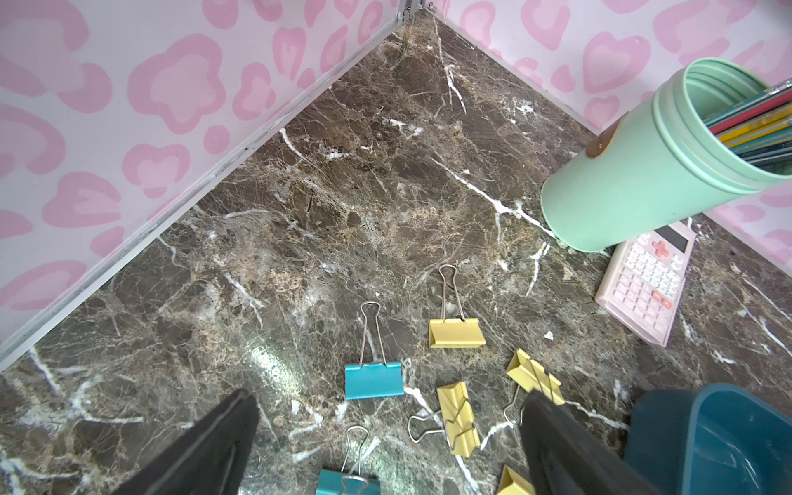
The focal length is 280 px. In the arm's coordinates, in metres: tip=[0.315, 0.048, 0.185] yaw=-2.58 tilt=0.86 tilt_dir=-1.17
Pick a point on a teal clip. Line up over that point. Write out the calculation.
Teal clip: at (372, 378)
Spot straight below the gripper: (355, 379)
Gap right in the image ≈ 0.016 m
Gap up in the image ≈ 0.001 m
Image right, in the arm's axes = (cos(yaw), sin(yaw)) = (cos(-2.58), sin(-2.58)) = (-0.846, -0.533)
Image up, in the arm's axes = (-sin(yaw), cos(yaw)) = (0.533, -0.846)
Move = gap right × image right + gap up × image up = 0.016 × (-0.846, -0.533) + 0.001 × (0.533, -0.846) = (-0.013, -0.009) m
Target = tip + move = (0.315, 0.048) + (-0.013, -0.009) = (0.302, 0.039) m
Length of the move = √((-0.013)² + (-0.009)²) = 0.016 m
Lined up to begin with (within 0.02 m)? 0.016 < 0.02, so yes
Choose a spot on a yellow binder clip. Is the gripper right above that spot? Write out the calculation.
Yellow binder clip: at (455, 332)
Spot straight below the gripper: (355, 379)
Gap right in the image ≈ 0.094 m
Gap up in the image ≈ 0.037 m
Image right, in the arm's axes = (cos(yaw), sin(yaw)) = (cos(-2.58), sin(-2.58)) = (-0.846, -0.533)
Image up, in the arm's axes = (-sin(yaw), cos(yaw)) = (0.533, -0.846)
Move = gap right × image right + gap up × image up = 0.094 × (-0.846, -0.533) + 0.037 × (0.533, -0.846) = (-0.060, -0.081) m
Target = tip + move = (0.315, 0.048) + (-0.060, -0.081) = (0.255, -0.033) m
Length of the move = √((-0.060)² + (-0.081)²) = 0.101 m
Lined up (within 0.02 m)? 0.101 ≥ 0.02, so no
